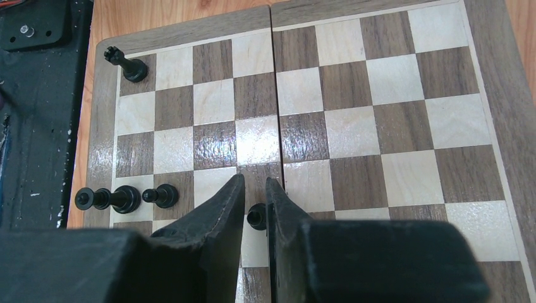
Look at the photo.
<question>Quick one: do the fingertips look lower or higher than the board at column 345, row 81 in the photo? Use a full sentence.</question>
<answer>In the photo, the fingertips appear lower than the board at column 345, row 81.</answer>
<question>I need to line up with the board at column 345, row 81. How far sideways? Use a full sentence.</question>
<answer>Measured left/right from the fingertips, the board at column 345, row 81 sits 5.7 centimetres right.</answer>
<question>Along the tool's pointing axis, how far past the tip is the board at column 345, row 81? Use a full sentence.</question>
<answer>Along the gripper's pointing direction, the board at column 345, row 81 lies ahead of the fingertips by 6.2 centimetres.</answer>
